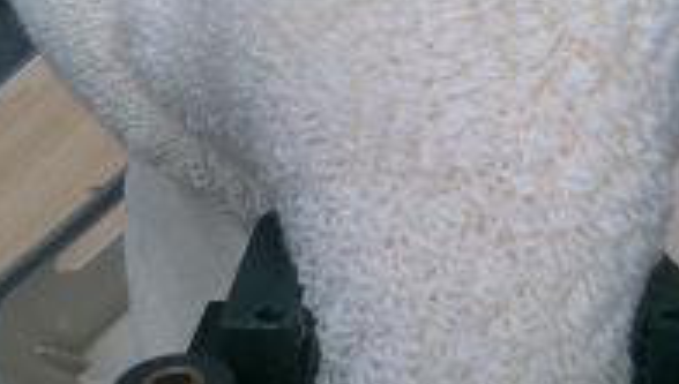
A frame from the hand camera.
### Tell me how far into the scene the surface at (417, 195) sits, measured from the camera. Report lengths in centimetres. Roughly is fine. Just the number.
8

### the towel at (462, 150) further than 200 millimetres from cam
nope

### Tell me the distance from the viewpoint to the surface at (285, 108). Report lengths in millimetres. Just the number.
88

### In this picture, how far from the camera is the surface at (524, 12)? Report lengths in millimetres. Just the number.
81

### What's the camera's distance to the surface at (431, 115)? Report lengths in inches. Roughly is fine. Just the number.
3

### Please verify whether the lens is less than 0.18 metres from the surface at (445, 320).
yep

